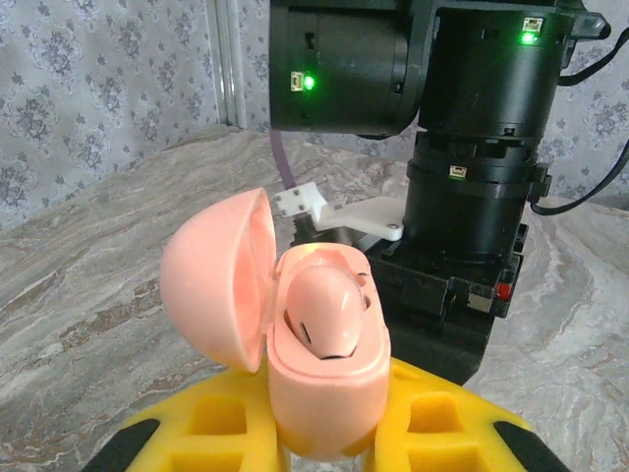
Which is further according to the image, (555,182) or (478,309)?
(555,182)

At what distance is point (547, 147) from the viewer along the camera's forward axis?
60.2cm

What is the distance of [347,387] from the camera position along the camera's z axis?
0.056 m

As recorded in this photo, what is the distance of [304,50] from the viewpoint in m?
0.144

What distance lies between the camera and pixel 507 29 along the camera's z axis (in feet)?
0.475

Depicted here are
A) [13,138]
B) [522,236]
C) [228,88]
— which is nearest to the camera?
[522,236]

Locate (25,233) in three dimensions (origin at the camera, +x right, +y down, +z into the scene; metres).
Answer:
(-0.341, -0.004, 0.441)

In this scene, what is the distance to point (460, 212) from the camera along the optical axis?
176 mm

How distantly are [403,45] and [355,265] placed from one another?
0.350ft

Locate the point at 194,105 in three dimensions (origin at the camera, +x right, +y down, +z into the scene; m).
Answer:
(-0.233, -0.244, 0.715)

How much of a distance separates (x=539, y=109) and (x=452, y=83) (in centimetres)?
3.8

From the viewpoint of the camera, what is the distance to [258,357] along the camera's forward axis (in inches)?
2.61

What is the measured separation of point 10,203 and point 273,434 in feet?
1.808

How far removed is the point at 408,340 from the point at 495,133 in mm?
103

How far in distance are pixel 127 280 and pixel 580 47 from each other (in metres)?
0.643

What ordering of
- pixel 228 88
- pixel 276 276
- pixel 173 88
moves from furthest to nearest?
1. pixel 228 88
2. pixel 173 88
3. pixel 276 276

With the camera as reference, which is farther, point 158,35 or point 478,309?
point 158,35

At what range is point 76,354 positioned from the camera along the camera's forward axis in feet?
1.029

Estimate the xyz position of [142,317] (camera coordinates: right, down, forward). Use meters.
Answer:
(-0.160, 0.073, 0.348)

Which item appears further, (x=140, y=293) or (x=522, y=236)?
(x=140, y=293)

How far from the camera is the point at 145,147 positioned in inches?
24.99

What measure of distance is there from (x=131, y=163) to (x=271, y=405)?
2.097 feet

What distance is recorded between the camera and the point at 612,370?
0.320 meters
